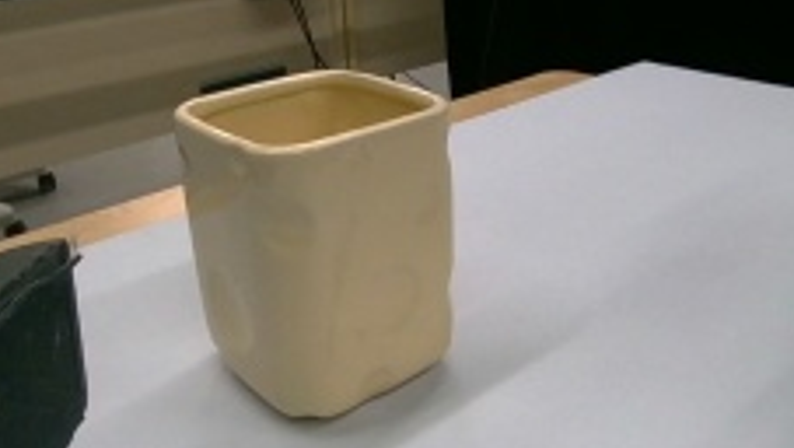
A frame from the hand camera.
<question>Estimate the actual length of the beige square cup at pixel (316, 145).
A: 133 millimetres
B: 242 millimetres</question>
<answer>A</answer>
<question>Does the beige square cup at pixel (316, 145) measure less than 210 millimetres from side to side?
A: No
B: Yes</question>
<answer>B</answer>
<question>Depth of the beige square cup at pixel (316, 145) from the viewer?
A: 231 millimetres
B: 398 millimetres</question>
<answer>A</answer>
